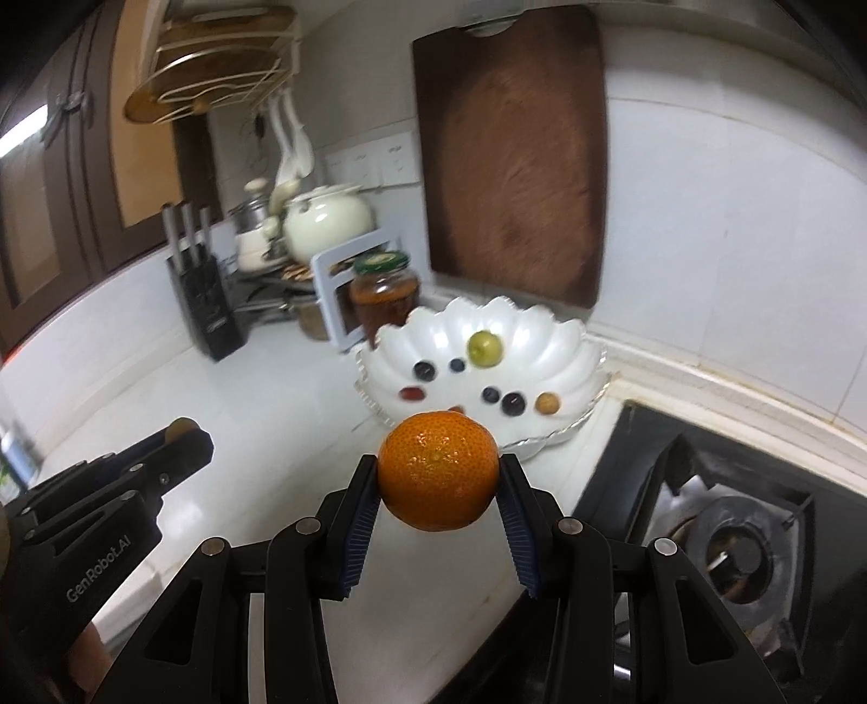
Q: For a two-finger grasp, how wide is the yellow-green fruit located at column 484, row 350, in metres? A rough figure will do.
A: I'd put it at 0.05 metres.
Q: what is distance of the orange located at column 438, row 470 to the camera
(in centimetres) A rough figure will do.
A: Its depth is about 10 centimetres.
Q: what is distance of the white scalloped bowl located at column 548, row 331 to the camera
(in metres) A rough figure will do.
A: 0.43 metres from the camera.
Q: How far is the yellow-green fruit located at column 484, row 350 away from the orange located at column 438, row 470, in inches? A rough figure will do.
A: Just about 13 inches.
